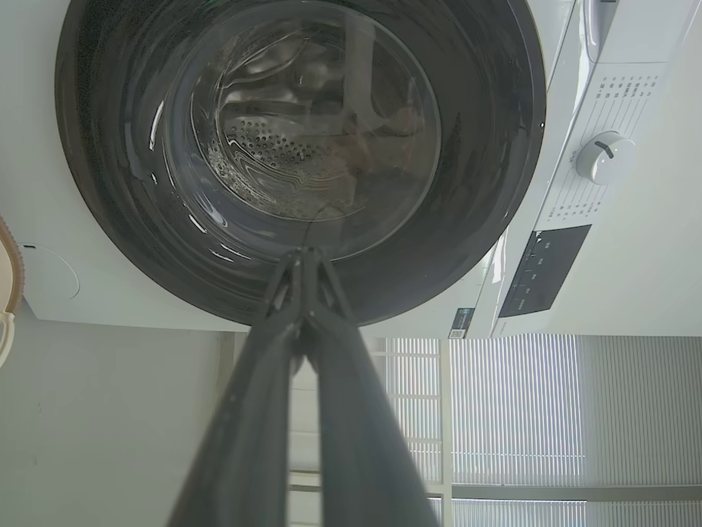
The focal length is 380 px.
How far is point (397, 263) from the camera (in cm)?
47.9
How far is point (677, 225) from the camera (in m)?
0.495
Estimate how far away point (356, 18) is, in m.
0.370
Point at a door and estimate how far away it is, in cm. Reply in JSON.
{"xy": [128, 201], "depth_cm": 44.2}
